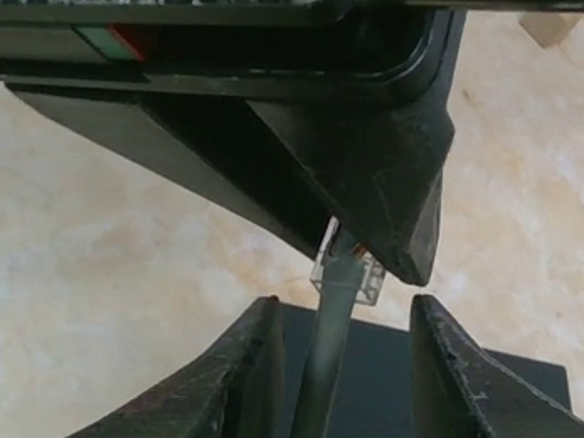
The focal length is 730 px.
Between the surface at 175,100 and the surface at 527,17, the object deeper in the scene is the surface at 527,17.
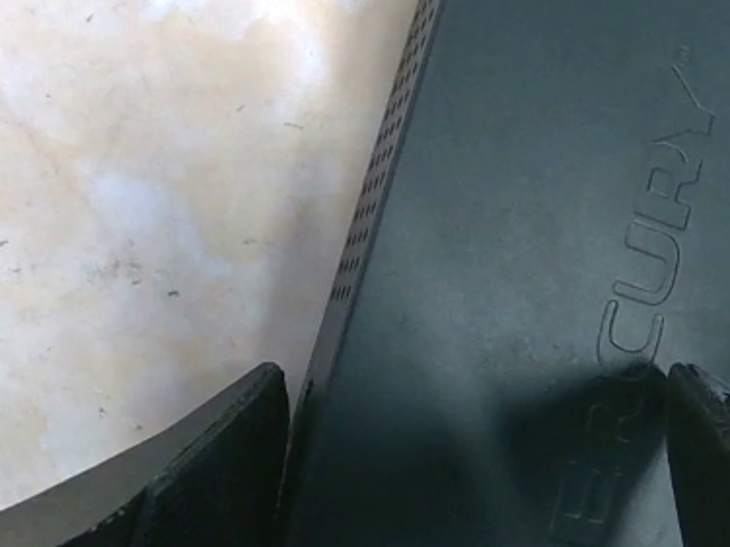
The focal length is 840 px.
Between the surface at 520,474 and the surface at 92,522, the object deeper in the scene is the surface at 520,474.
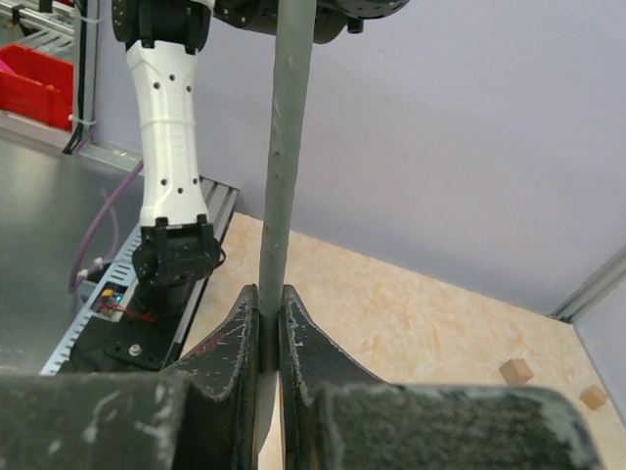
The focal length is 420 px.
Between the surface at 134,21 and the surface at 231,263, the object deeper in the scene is the surface at 231,263.
